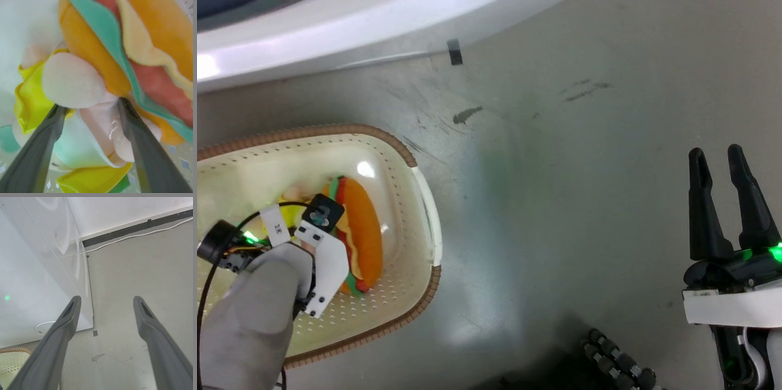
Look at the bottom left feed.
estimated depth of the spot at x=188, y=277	0.501 m
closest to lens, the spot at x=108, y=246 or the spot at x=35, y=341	the spot at x=35, y=341
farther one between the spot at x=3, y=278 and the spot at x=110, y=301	the spot at x=110, y=301
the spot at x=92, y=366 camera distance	0.415 m
